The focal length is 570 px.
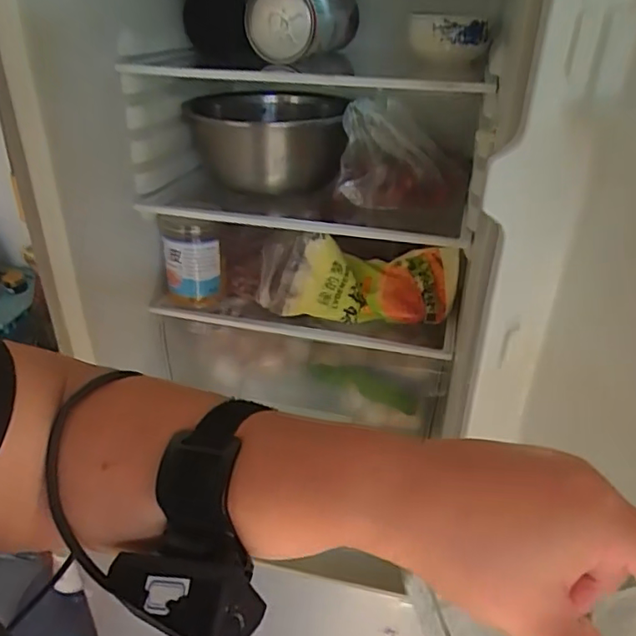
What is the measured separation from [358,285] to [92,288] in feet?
1.149

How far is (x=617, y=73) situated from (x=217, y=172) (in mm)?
547

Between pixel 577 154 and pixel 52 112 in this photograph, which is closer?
pixel 577 154

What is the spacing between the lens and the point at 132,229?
71.4cm

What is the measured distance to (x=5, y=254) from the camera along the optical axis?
120.6 cm

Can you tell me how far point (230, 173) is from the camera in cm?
73.9

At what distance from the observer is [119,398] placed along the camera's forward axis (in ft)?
0.968

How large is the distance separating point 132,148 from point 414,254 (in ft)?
1.238

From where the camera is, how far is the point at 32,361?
30.2 centimetres

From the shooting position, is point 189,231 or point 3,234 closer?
point 189,231

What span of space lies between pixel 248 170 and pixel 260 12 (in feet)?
0.587

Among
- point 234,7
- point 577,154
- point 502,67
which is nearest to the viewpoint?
point 577,154

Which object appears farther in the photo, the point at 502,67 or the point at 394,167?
the point at 394,167

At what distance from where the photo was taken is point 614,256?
471 millimetres

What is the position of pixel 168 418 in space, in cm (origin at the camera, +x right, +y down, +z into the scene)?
(-7.4, 4.9, 27.9)

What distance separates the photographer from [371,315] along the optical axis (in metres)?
0.752

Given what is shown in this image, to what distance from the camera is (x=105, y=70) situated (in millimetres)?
616

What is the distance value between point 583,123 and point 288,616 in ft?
2.120

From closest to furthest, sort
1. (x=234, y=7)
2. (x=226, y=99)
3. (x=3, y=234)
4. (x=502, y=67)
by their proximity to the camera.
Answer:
(x=502, y=67)
(x=234, y=7)
(x=226, y=99)
(x=3, y=234)

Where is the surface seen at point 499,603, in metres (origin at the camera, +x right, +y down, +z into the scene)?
(0.065, 0.102, 0.203)

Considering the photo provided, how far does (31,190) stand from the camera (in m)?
0.595

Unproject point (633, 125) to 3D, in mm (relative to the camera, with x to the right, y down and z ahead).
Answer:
(190, -116, 341)

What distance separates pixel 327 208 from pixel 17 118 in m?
0.358
